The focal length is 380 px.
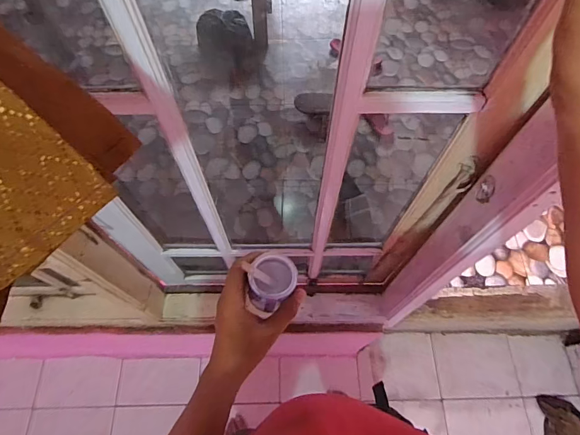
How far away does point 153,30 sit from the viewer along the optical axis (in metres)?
1.87

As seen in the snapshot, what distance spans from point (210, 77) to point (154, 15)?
0.48 m

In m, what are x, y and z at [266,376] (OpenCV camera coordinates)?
(-0.092, 0.639, 1.521)

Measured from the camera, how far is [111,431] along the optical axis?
4.889ft

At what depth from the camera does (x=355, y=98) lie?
399 millimetres

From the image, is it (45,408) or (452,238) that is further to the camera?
(45,408)

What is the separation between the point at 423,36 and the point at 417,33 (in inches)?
1.36

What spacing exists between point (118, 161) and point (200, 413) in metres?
0.33

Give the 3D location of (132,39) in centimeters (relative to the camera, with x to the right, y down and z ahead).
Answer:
(-14.0, -15.8, 33.6)

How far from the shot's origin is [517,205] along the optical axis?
0.45 m

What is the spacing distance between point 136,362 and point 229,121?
110.7 centimetres

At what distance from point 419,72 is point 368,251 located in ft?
3.95

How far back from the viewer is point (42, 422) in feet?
5.34

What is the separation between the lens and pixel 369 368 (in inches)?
59.92

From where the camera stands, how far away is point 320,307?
42.14 inches

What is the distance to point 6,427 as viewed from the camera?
5.320 feet

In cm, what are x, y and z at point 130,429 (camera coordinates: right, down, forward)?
(-63.9, 84.8, 151.5)

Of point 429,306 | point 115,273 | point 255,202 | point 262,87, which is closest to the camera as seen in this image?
point 115,273

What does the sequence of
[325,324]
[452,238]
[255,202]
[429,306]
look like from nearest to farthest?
[452,238]
[325,324]
[429,306]
[255,202]

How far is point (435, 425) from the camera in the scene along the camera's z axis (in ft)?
4.64

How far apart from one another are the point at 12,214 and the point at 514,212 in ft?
1.60

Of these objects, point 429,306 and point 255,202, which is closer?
point 429,306

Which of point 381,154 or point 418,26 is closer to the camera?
point 381,154
